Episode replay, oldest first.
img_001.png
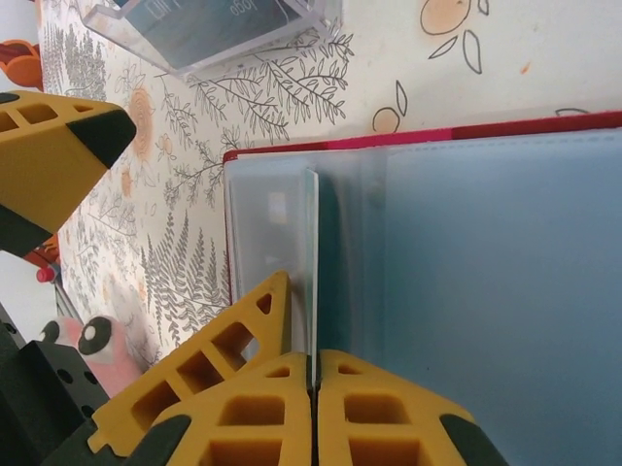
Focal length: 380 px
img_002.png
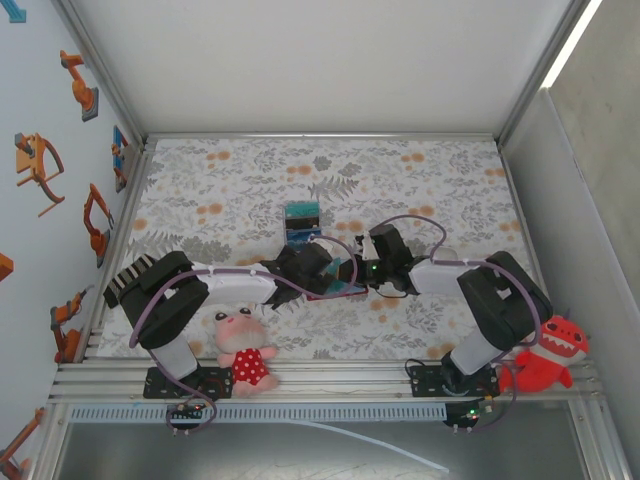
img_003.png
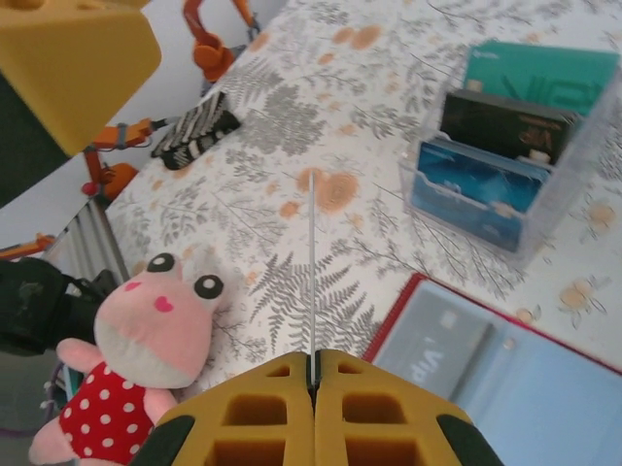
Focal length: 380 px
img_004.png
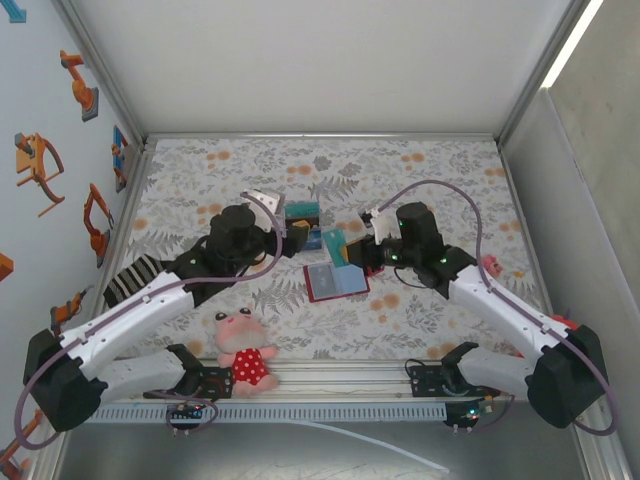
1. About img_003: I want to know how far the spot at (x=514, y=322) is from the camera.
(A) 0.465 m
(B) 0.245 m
(B) 0.245 m
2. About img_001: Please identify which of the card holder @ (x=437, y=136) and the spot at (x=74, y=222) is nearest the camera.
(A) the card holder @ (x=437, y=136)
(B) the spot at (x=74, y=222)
(A) the card holder @ (x=437, y=136)
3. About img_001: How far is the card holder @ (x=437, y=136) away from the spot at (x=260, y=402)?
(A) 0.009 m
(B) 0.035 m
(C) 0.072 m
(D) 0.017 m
(C) 0.072 m
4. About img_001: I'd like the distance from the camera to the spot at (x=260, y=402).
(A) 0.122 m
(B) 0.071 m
(B) 0.071 m
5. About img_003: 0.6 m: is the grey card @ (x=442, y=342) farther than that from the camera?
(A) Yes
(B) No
(B) No
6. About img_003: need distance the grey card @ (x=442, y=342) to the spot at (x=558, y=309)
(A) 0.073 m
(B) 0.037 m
(A) 0.073 m
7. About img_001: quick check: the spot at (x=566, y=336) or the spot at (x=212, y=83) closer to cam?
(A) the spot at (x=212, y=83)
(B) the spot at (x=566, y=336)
(B) the spot at (x=566, y=336)
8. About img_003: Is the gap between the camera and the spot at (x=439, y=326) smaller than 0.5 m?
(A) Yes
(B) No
(A) Yes
